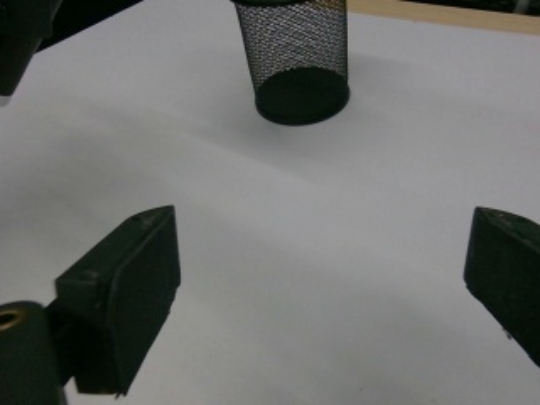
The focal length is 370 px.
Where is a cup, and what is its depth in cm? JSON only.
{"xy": [299, 58], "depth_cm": 25.7}
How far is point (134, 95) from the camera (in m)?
0.37
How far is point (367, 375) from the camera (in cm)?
16.8
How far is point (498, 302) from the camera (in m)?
0.08
